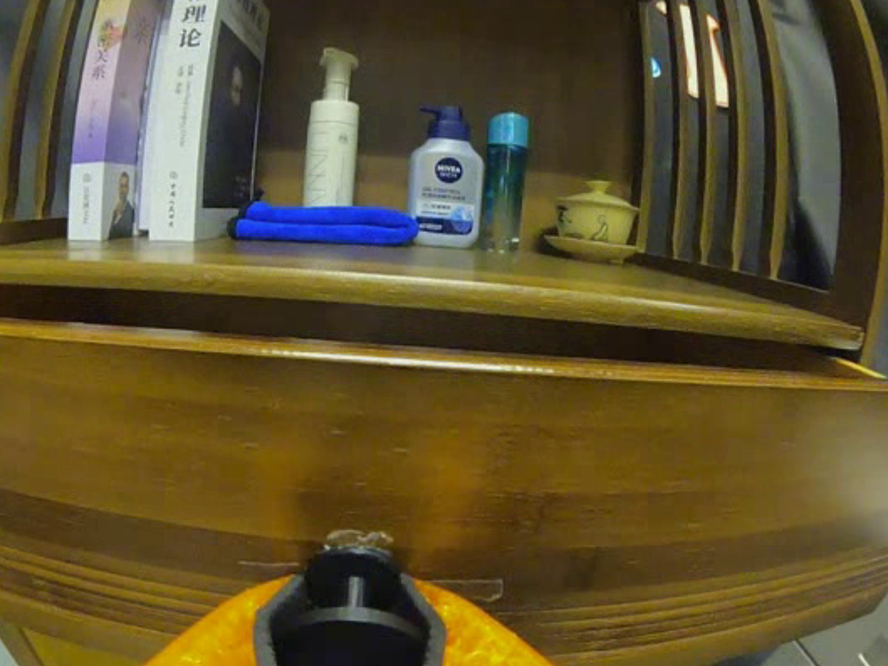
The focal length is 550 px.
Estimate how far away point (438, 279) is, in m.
0.216
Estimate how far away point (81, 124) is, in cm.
31.6
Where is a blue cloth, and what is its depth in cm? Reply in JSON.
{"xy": [304, 223], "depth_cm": 38.9}
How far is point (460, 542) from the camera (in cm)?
14.5
